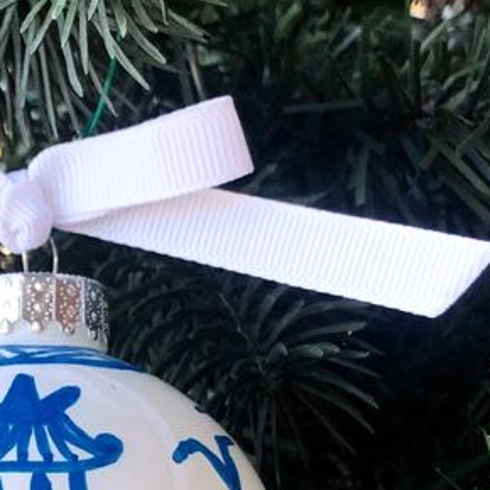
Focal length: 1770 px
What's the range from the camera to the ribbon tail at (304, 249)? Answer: 0.274 meters.
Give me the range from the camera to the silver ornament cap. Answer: 0.283 meters.
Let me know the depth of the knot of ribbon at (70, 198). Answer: 0.284 meters.
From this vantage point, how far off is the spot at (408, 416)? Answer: 0.310 meters.
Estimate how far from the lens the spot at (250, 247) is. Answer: 0.276 meters.
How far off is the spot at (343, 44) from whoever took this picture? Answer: 0.310 meters.
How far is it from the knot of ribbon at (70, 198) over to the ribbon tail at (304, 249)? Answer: 0.039 meters.
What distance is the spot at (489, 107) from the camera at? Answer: 0.285 meters.
